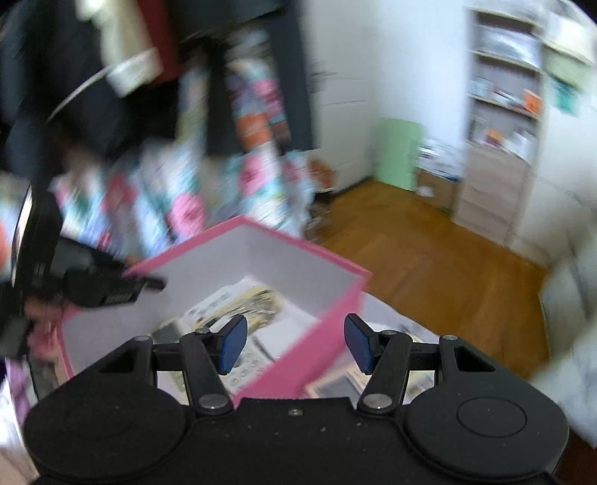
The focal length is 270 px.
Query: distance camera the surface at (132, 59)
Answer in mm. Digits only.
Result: 417
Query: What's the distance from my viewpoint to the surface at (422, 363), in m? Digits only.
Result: 0.086
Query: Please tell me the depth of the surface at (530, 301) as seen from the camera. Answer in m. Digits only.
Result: 1.140
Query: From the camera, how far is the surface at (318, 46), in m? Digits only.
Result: 1.364
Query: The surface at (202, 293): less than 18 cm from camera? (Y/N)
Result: N.
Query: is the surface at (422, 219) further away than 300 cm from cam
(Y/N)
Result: N.
